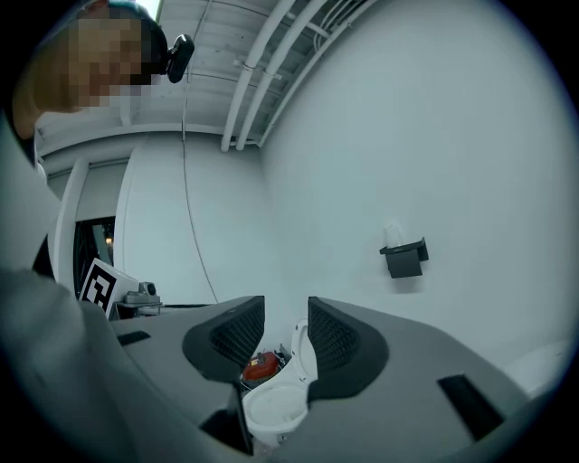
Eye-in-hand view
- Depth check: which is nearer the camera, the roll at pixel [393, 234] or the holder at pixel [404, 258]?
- The holder.
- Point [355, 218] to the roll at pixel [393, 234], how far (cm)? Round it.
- 24 cm.
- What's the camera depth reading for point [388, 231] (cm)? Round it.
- 51 cm.
